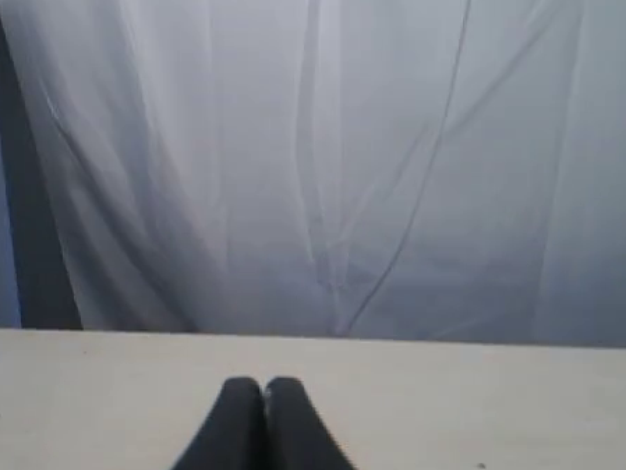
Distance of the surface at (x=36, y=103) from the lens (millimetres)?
It's roughly 842 mm from the lens.

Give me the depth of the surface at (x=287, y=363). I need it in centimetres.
Estimated at 68.2 cm.

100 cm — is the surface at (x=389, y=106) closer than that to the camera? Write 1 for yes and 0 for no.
1

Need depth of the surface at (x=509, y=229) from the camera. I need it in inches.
That's 32.5 in.

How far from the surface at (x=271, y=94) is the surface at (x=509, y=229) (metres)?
The distance is about 0.319 m.

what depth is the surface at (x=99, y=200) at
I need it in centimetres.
That's 87.4 cm.

